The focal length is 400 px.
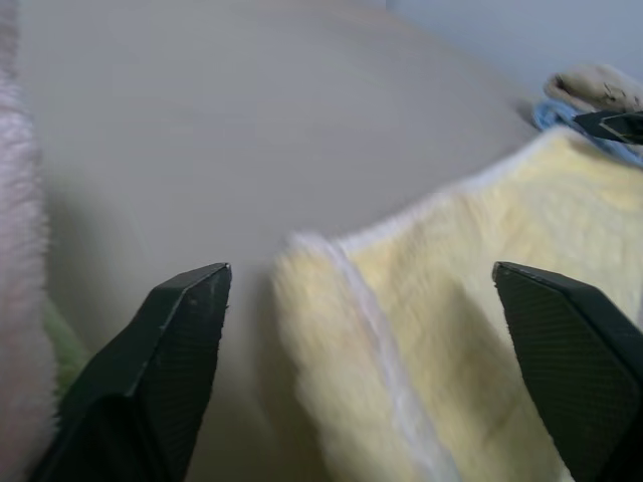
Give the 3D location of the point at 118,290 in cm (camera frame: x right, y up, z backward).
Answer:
(-5.9, -1.4, -11.4)

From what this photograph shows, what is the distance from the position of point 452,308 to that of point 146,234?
10.3 centimetres

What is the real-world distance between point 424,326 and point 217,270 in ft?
0.187

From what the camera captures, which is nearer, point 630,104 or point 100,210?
point 100,210

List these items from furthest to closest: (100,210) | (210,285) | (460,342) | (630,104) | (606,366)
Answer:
(630,104) > (100,210) > (460,342) > (210,285) > (606,366)

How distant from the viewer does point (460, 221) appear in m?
0.147

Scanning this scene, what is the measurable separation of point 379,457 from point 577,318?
0.044 meters

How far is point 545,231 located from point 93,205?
0.176 metres

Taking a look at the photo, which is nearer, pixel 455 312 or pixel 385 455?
pixel 385 455

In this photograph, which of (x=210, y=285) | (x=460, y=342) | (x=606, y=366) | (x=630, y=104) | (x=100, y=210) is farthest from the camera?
(x=630, y=104)

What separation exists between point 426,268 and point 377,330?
0.127 ft

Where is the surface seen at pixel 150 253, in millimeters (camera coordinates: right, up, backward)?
(-56, -3, -129)

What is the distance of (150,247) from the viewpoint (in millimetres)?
131

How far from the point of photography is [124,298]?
4.44 inches

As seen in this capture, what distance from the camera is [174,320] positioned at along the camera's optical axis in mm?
68

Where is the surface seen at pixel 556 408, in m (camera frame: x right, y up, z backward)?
(0.045, -0.032, -0.075)

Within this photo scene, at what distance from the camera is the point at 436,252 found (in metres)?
0.129

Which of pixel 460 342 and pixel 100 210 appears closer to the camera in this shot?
pixel 460 342

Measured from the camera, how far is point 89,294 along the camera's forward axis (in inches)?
4.32

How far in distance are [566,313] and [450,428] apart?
3.9 centimetres

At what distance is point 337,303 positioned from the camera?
93 millimetres

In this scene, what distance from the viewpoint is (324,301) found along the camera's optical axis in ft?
0.306

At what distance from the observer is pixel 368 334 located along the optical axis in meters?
0.090
